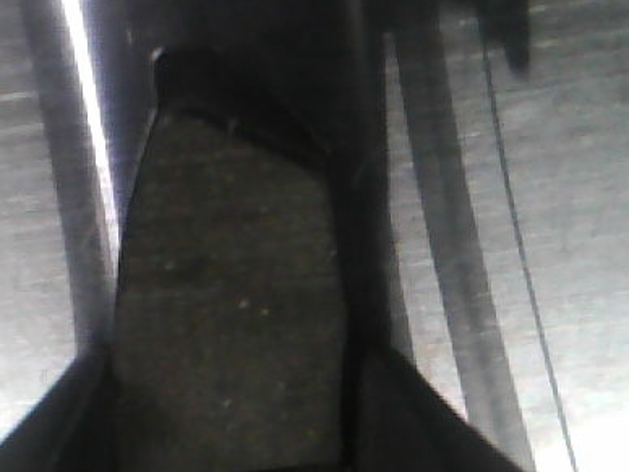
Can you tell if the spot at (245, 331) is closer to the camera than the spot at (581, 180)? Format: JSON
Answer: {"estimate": true}
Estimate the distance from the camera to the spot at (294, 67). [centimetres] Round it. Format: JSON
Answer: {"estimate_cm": 12}
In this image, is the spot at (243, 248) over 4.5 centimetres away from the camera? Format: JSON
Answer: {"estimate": true}
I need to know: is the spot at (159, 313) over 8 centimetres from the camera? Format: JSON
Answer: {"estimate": true}
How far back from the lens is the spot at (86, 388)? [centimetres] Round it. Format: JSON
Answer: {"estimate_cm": 10}
